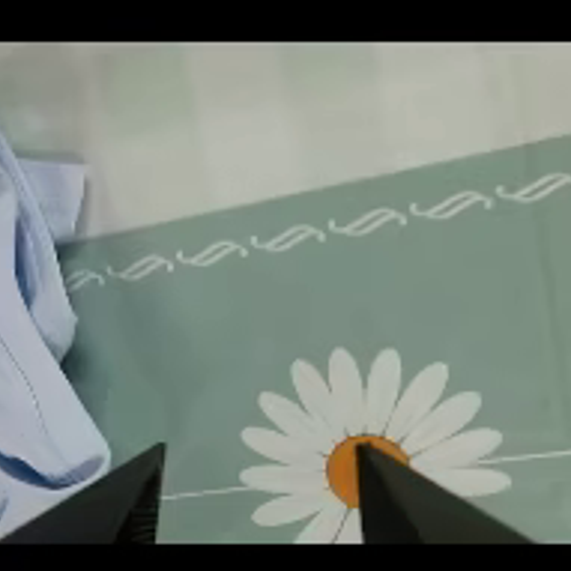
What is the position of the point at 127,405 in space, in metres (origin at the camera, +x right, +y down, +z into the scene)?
(-0.080, 0.060, 0.340)

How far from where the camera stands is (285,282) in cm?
32.1

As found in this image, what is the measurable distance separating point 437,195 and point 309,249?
0.200 ft

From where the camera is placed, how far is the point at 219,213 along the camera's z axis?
321 millimetres

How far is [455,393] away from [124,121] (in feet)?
0.657

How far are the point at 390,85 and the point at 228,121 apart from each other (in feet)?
0.238

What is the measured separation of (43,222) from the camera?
1.087 feet

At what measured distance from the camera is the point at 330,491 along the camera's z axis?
335 mm

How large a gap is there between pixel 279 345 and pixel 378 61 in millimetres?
133

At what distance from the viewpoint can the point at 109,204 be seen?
1.074 feet

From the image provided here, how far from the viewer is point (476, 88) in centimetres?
29.7

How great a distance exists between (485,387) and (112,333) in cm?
18.1

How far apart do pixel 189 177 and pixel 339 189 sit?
0.070 m

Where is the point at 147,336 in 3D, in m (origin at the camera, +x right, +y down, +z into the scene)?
(-0.068, 0.025, 0.333)

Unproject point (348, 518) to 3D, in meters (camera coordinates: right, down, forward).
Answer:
(0.031, 0.115, 0.334)

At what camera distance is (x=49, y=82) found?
0.325 meters

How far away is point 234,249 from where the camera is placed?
1.056ft

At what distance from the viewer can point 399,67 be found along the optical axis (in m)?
0.301
